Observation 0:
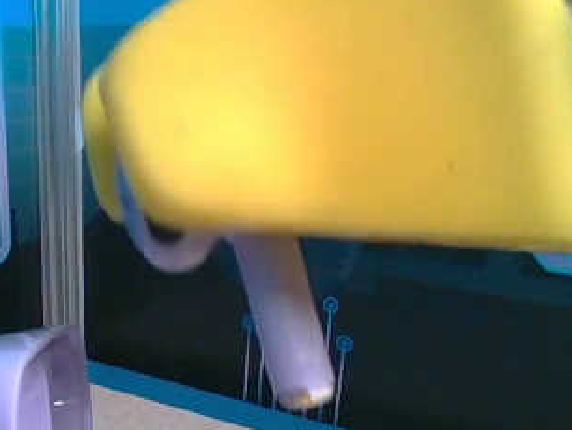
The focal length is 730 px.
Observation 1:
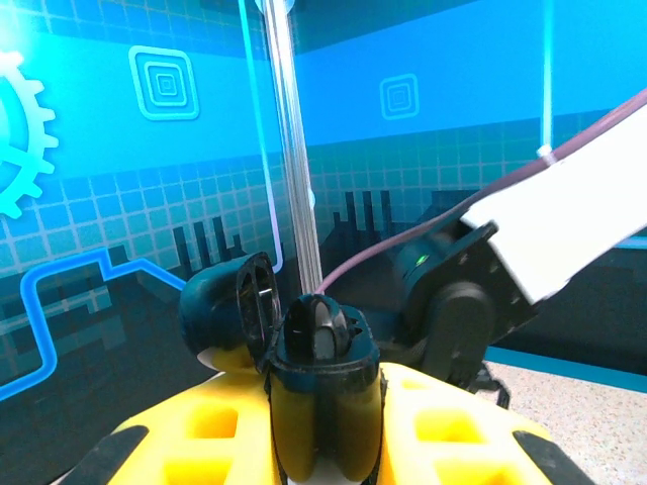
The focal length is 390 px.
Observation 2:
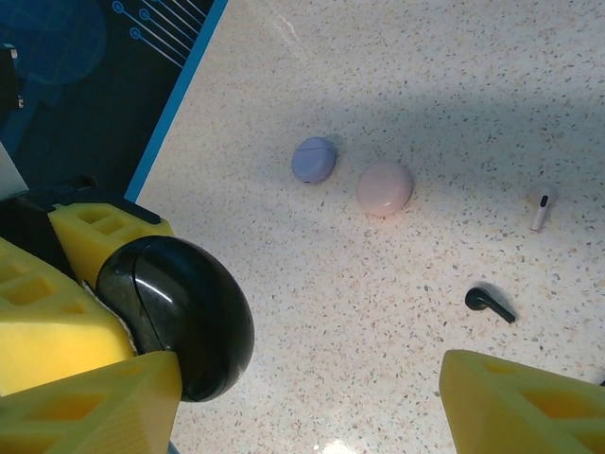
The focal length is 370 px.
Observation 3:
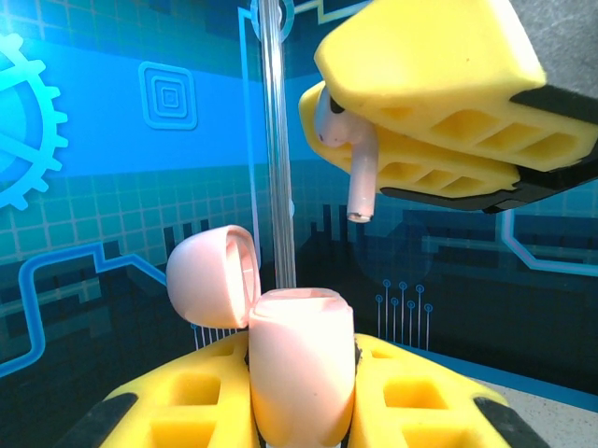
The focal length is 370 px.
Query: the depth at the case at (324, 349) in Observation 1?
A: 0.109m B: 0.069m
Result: B
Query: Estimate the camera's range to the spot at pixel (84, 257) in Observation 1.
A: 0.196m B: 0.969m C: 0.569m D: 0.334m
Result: C
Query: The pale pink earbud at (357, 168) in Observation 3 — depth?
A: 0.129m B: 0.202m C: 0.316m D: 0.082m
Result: D
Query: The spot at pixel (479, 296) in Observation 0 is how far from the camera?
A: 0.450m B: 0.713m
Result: B
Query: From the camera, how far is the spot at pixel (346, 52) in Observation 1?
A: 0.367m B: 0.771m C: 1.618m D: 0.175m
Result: B
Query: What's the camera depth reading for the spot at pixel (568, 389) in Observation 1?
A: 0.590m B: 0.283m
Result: A
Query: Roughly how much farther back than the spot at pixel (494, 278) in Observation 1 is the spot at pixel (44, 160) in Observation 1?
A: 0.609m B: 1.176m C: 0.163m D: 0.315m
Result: D
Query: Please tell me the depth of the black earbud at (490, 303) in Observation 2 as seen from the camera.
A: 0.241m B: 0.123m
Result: A
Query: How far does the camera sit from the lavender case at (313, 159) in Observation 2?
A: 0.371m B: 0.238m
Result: A
